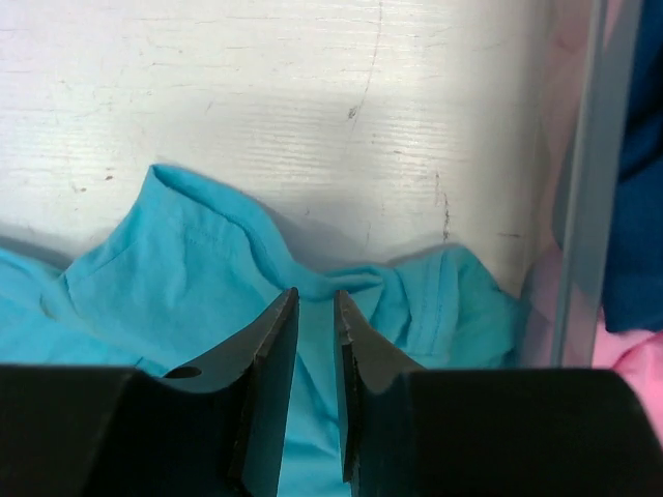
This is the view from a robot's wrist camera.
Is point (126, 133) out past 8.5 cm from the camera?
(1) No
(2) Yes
(2) Yes
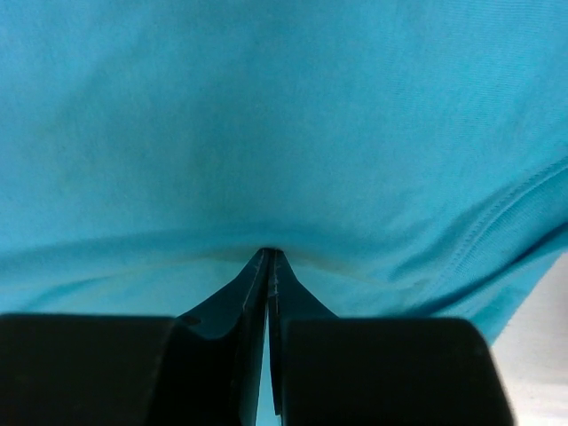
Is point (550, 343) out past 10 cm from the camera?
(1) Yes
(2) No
(1) Yes
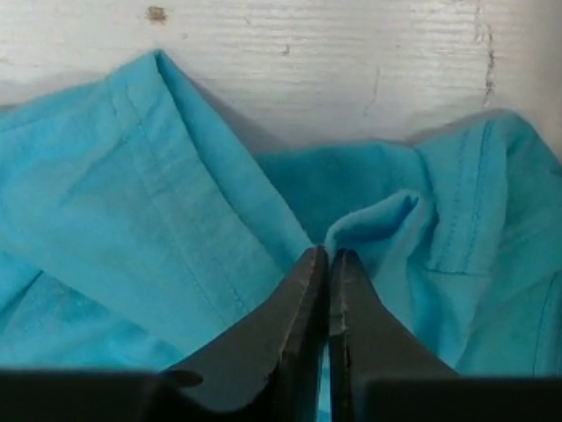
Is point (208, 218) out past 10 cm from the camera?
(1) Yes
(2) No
(1) Yes
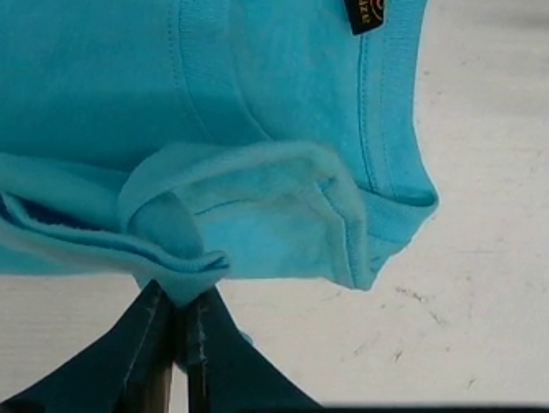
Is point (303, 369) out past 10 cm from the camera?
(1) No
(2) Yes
(2) Yes
